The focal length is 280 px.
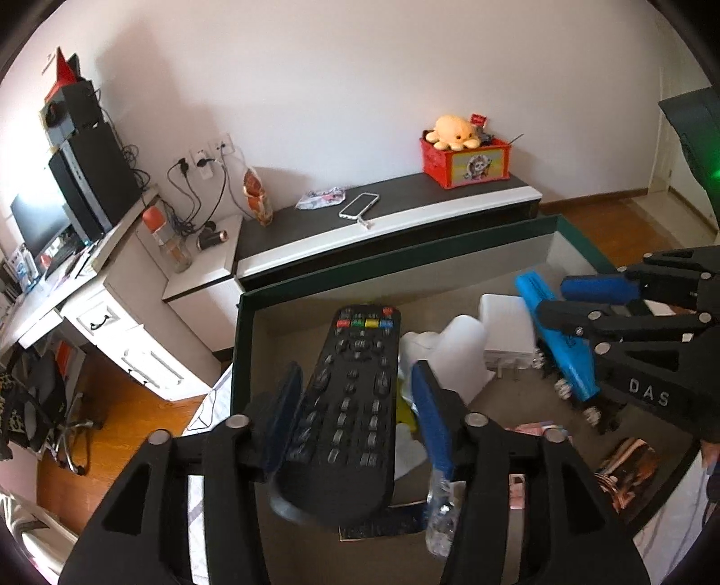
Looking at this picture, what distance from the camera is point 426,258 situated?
194 mm

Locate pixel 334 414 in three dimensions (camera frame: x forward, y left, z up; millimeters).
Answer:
(92, 7, -42)

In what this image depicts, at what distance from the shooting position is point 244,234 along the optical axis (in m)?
0.98

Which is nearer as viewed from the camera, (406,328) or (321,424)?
(321,424)

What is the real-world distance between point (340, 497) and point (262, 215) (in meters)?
1.02

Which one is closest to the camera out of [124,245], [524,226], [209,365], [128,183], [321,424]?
[321,424]

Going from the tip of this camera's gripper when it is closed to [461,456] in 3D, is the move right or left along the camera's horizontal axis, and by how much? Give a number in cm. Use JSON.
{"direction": "right", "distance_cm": 2.9}

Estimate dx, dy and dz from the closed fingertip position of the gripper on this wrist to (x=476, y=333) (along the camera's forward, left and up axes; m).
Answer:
(0.002, -0.064, 0.015)

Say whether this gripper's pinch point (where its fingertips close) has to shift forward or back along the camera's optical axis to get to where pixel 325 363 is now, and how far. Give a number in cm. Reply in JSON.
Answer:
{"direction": "back", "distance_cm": 1.8}

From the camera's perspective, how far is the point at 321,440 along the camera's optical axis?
0.08 meters

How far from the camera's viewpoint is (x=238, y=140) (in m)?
0.84

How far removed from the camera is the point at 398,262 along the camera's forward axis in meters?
0.19

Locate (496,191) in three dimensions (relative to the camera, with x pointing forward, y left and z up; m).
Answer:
(0.888, -0.538, 0.393)

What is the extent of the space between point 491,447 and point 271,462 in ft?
0.20

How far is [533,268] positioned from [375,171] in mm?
965

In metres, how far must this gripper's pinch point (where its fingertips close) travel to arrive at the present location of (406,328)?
0.09

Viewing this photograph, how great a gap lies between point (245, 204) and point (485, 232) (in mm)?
1036

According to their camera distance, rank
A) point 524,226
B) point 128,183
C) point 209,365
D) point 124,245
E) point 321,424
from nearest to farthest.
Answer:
point 321,424 < point 524,226 < point 124,245 < point 128,183 < point 209,365

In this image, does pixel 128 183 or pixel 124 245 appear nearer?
pixel 124 245

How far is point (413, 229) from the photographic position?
0.84 metres

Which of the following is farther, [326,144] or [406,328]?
[326,144]

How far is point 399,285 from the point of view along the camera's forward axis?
0.673ft

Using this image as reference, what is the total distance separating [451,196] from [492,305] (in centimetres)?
85.2

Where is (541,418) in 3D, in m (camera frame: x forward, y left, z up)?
(0.133, -0.119, -0.078)

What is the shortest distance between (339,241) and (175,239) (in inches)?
22.30

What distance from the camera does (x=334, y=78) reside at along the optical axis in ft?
2.49

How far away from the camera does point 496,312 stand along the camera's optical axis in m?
0.17
